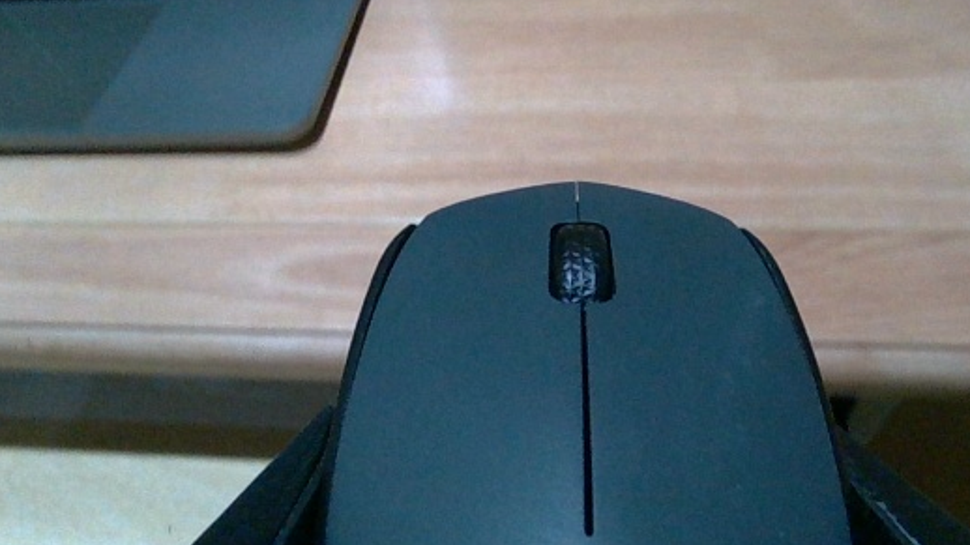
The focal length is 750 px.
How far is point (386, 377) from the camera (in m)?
0.09
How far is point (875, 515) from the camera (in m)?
0.08
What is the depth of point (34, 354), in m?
0.22
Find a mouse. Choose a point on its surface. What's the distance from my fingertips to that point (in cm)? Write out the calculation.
Where the fingertips would meet: pixel (549, 429), depth ~ 10.0 cm
Mouse: pixel (585, 482), depth ~ 7.4 cm
Ahead = object depth - fingertip depth = 7.4 - 10.0 = -2.6 cm
Right of the fingertips ~ 0.1 cm
Down from the fingertips ~ -0.1 cm
Distance = sqrt(ahead**2 + right**2 + down**2) = sqrt((-2.6)**2 + 0.1**2 + (-0.1)**2) = 2.6 cm
